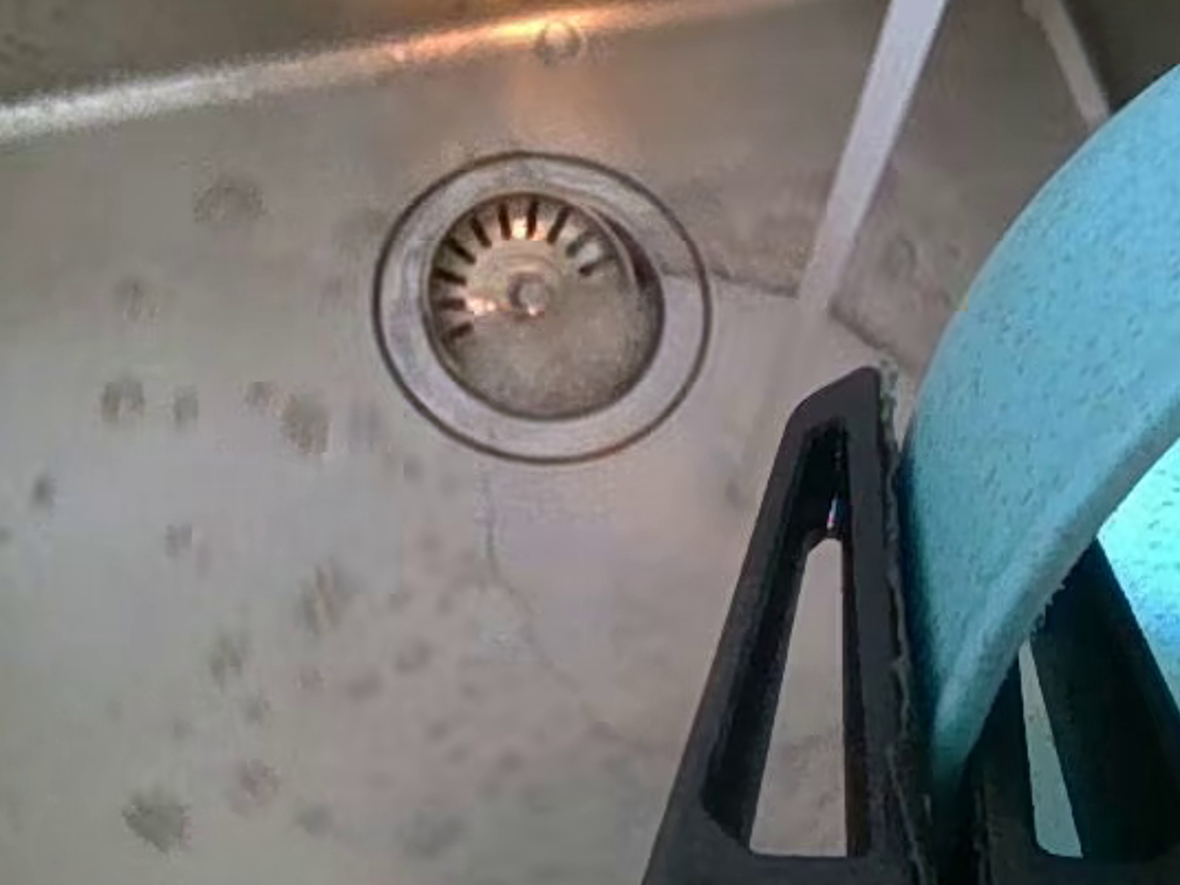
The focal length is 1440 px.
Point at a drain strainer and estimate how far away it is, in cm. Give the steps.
Position in the image: (537, 279)
Edge pixels: (378, 307), (706, 307)
Size in the image = 706 - 378 = 328 px
True size ≈ 12.3 cm
Distance = focal length × true size / size in the image = 1440 × 12.3 / 328 = 54.0 cm
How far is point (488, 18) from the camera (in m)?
0.533
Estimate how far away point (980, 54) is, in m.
0.615
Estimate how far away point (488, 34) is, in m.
0.539
